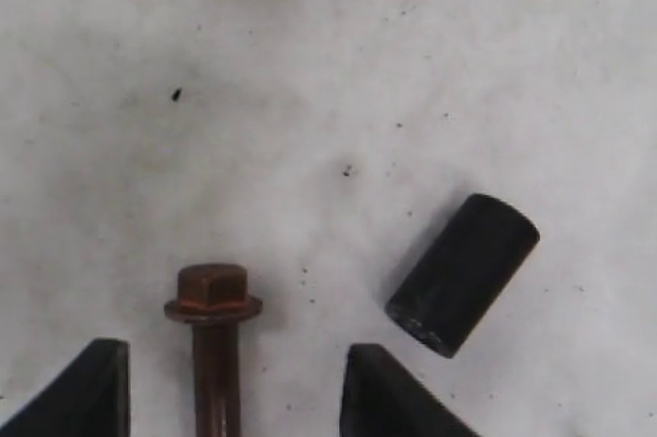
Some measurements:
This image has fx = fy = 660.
<question>How much jaw opening does the black sleeve require, in centimetres? Return JSON.</question>
<answer>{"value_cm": 1.7}</answer>
<question>The length of the black sleeve is what, in centimetres? Return JSON.</question>
<answer>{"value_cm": 3.6}</answer>
<question>Let me know the depth of the copper bolt. [centimetres] Return JSON.</question>
<answer>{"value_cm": 13.9}</answer>
<question>How far do you reckon the copper bolt at column 213, row 414 is from the black sleeve at column 462, row 273, in centimetres? Return JSON.</question>
<answer>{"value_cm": 6.1}</answer>
